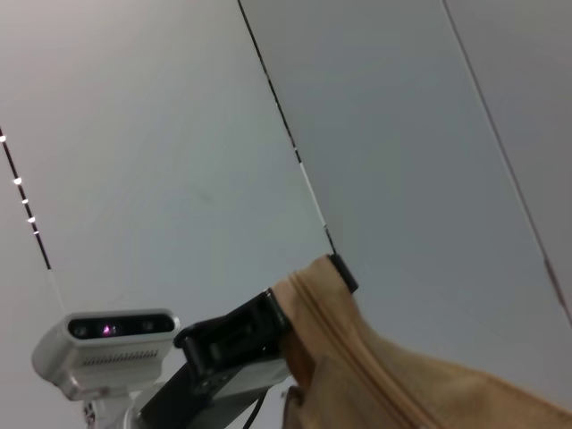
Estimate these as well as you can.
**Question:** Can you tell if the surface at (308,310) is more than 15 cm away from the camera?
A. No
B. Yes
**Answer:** B

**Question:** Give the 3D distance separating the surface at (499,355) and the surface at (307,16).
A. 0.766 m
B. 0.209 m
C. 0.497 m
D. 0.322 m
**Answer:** C

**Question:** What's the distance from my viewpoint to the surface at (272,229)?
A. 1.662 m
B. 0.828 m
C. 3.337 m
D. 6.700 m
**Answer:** B

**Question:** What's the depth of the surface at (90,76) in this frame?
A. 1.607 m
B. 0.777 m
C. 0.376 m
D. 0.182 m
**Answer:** B

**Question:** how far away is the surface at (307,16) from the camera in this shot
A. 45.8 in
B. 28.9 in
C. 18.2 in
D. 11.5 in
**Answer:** B

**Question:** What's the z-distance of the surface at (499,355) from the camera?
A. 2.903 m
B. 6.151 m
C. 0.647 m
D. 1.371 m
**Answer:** C

